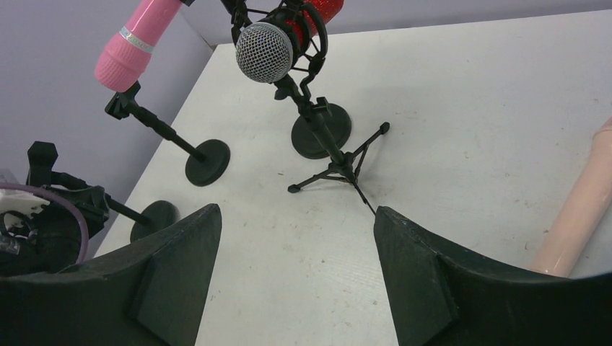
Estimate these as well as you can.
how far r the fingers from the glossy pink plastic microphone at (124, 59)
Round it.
12 inches.
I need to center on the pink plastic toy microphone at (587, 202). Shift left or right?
Right.
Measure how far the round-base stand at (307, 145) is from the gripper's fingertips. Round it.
16 inches.
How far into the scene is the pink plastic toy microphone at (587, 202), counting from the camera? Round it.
13 inches.
